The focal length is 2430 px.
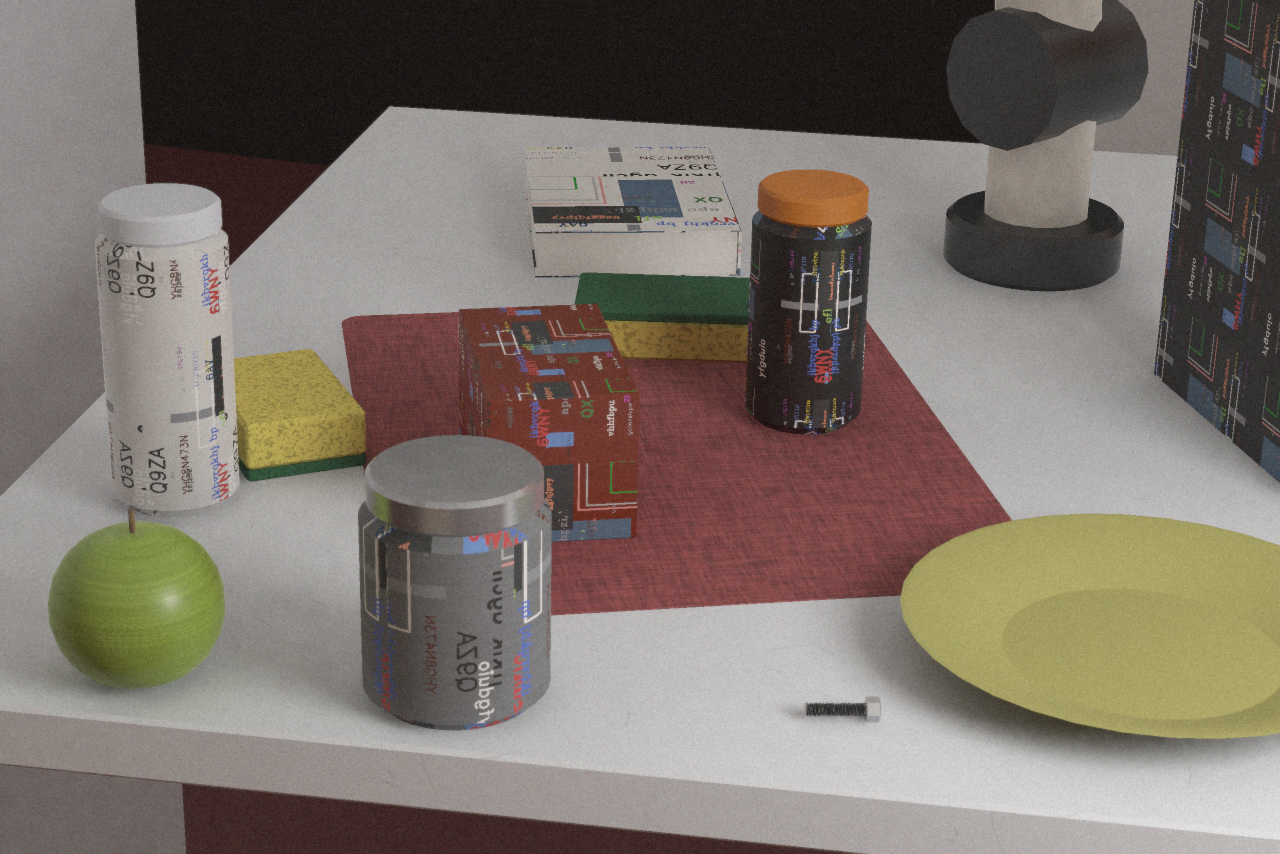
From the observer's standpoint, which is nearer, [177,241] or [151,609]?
[151,609]

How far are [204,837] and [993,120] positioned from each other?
4.553 feet

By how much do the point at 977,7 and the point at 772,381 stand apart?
3123 millimetres

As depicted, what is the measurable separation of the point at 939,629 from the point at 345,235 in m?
0.662

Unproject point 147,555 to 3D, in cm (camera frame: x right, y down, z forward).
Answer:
(-20.1, 5.2, 99.1)

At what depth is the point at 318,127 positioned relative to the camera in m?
4.784

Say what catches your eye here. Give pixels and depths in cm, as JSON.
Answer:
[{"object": "bolt", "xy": [847, 709], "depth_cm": 100.2}]

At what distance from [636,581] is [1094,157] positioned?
31.37 inches

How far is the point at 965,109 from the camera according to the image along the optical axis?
1506 mm

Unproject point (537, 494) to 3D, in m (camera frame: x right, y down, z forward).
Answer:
(-0.041, 0.027, 0.974)

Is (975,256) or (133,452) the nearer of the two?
(133,452)

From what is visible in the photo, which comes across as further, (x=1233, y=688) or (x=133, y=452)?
(x=133, y=452)

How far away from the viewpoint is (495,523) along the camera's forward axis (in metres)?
0.958

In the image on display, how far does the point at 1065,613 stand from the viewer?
1090 millimetres

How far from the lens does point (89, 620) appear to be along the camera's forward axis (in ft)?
3.226

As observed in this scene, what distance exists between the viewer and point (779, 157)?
1774mm

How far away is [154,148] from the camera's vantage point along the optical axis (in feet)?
16.070

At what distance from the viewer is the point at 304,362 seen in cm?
128.6
